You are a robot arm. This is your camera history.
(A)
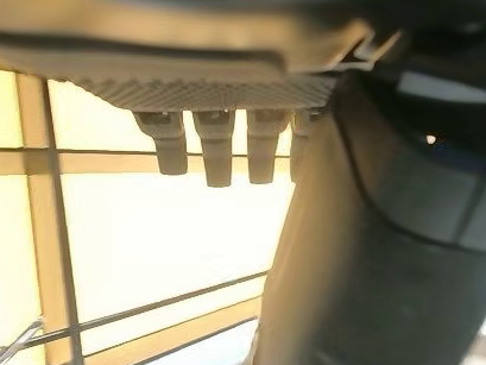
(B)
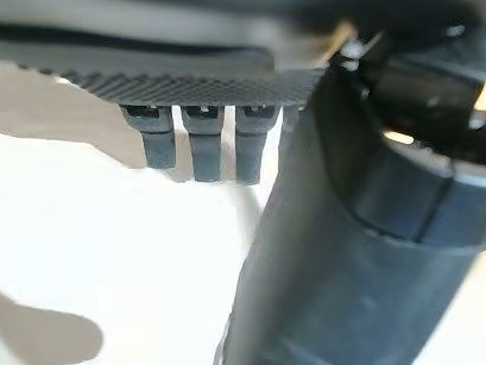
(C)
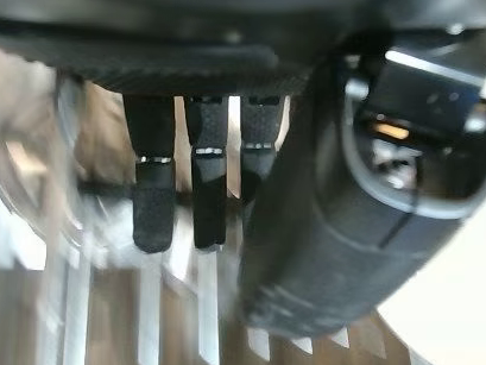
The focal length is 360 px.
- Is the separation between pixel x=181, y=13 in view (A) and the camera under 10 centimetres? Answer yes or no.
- Yes.
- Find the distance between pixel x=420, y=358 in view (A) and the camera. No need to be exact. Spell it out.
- Six centimetres.
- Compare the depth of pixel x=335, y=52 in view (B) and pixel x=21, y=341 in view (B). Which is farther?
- Pixel x=21, y=341 in view (B).
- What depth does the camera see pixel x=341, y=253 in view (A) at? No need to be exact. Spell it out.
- Six centimetres.
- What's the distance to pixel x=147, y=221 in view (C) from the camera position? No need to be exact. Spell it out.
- Fourteen centimetres.
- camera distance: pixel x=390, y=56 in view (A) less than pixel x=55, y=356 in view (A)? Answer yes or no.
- Yes.
